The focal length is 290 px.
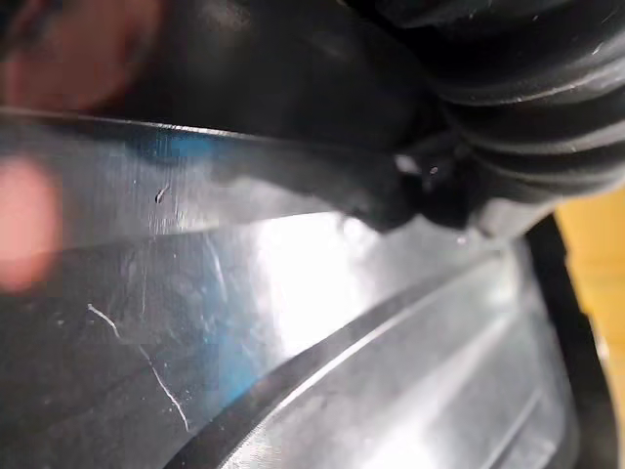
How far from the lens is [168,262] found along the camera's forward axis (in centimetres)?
6.6

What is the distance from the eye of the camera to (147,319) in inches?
2.46

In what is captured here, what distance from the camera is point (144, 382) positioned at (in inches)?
2.38

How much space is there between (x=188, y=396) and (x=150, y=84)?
69 mm

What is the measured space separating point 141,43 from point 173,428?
8.0cm

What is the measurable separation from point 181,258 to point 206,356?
0.023 metres

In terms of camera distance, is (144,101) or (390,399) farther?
(390,399)

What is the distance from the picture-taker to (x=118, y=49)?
60 millimetres

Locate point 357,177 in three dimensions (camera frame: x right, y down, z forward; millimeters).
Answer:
(13, -23, 102)

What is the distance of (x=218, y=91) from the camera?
0.071m

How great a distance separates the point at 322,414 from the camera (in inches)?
3.19

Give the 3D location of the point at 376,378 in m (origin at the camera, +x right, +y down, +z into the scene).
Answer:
(0.018, 0.043, 0.095)

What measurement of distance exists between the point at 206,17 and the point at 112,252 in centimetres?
5.3

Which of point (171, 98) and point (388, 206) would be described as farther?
point (388, 206)

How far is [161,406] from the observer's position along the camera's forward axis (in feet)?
0.201

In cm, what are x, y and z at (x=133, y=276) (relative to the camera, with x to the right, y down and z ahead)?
(-4.0, 0.7, 6.2)

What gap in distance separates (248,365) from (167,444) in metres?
0.022

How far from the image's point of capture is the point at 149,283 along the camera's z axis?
6.3cm

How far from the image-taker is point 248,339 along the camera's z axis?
7.4cm

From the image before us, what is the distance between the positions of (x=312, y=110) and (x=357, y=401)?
0.086m
